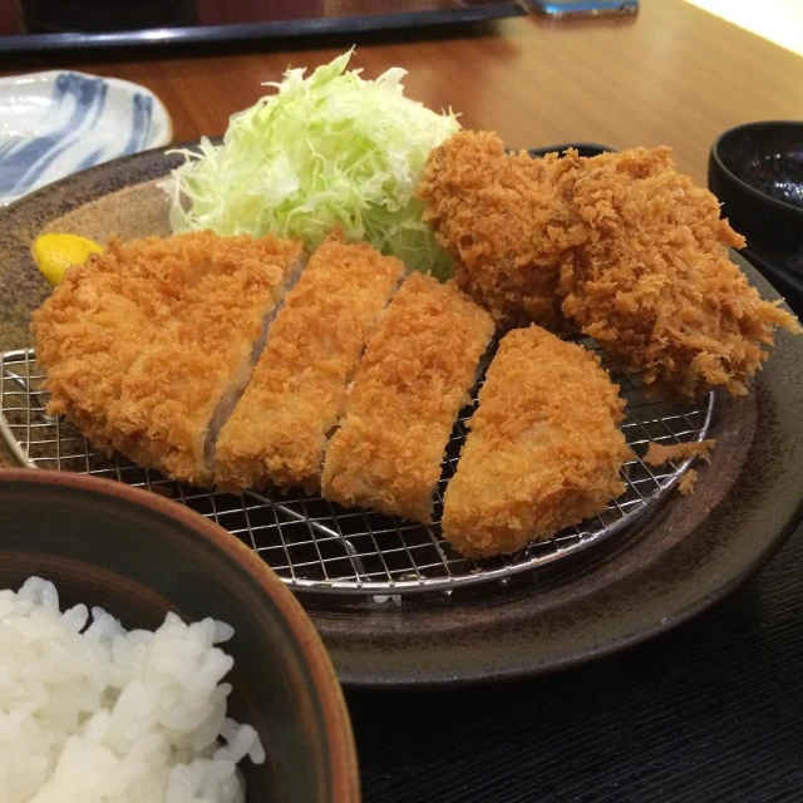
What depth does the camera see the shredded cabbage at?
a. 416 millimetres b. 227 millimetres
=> a. 416 millimetres
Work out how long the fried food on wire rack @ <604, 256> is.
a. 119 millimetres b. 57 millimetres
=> a. 119 millimetres
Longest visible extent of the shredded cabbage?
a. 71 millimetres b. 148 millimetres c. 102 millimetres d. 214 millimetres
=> c. 102 millimetres
